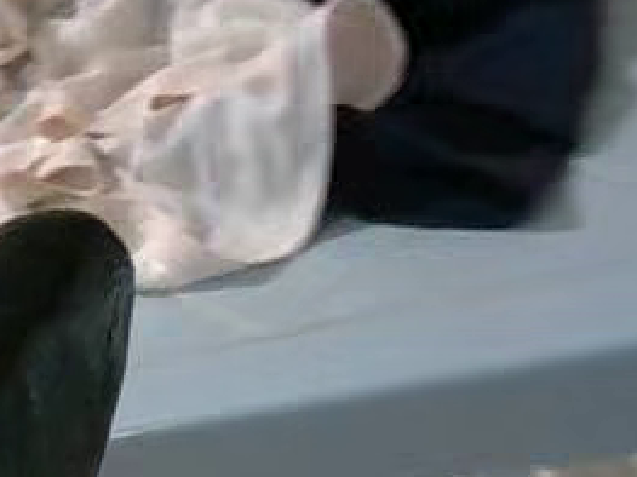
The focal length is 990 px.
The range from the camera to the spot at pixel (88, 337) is 3.6 inches.
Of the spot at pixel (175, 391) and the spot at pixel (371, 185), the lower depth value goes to the spot at pixel (175, 391).
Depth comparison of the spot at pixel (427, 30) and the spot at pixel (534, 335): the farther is the spot at pixel (427, 30).
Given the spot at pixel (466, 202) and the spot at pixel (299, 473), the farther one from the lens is the spot at pixel (466, 202).
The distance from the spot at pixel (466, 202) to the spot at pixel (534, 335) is 2.3 inches.
